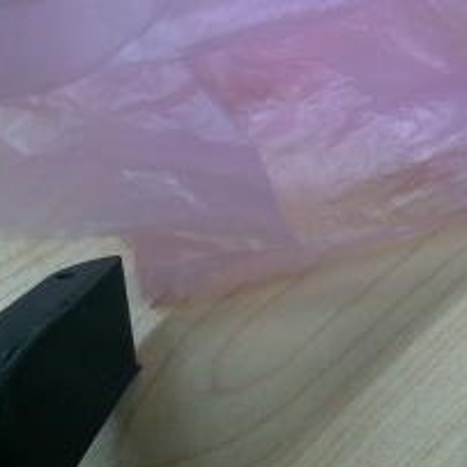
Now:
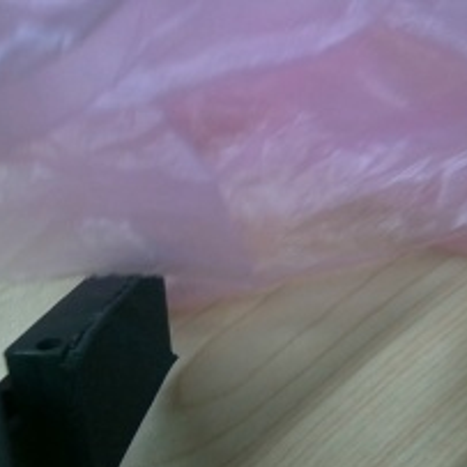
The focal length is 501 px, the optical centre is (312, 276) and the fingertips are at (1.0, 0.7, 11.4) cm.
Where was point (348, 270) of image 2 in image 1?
[390, 241]
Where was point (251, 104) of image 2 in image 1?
[281, 68]
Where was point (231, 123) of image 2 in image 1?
[259, 88]
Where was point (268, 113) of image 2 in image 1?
[299, 78]
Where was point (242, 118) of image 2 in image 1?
[272, 83]
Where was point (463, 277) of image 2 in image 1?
out of view
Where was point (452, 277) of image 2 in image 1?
out of view
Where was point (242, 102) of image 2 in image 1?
[271, 65]
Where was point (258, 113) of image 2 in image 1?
[289, 78]
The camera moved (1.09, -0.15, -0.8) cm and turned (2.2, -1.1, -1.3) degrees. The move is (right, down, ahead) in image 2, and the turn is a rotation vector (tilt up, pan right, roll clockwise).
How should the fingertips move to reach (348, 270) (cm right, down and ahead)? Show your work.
Match in image 1: (390, 241)
Lens distortion: small
Without the rotation = (390, 241) rotated by (-2.2, 1.1, 1.3) degrees = (400, 262)
Parallax in x = 400 - 348 = 52 px
Pixels from centre = 400 - 312 = 88 px
Depth = (focal length · move right - pixels from centre · move ahead) / parallax = (501 · 1.09 - 88 · (-0.8)) / 52 = (546.09 - (-70.4)) / 52 = 616.49 / 52 = 11.9 cm
Right of the camera = (x - centre x) · depth / focal length = (348 - 312) · 11.9 / 501 = 0.9 cm
Down from the camera = (y - centre y) · depth / focal length = (270 - 276) · 11.9 / 501 = -0.1 cm
Offset = (right, down, depth) - fingertips = (0.9, -0.1, 11.9) - (1.0, 0.7, 11.4) = (-0.1, -0.8, 0.5) cm
Between the fingers? maybe
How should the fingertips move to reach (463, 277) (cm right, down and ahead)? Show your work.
Match in image 1: out of view, so can't triangulate
Depth ≈ 11.9 cm
Right of the camera = (x - centre x) · depth / focal length = (463 - 312) · 11.9 / 501 = 3.6 cm
Down from the camera = (y - centre y) · depth / focal length = (277 - 276) · 11.9 / 501 = 0.0 cm
Offset = (right, down, depth) - fingertips = (3.6, 0.0, 11.9) - (1.0, 0.7, 11.4) = (2.6, -0.7, 0.5) cm
Between the fingers? maybe
